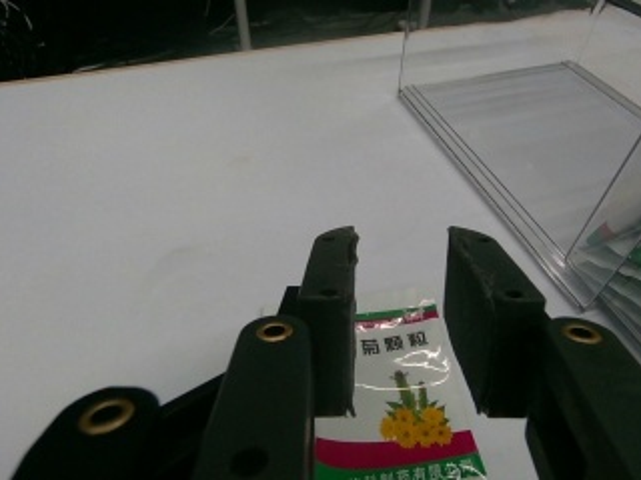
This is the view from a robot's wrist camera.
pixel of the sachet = 401,399
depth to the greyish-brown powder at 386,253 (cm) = greyish-brown powder not visible
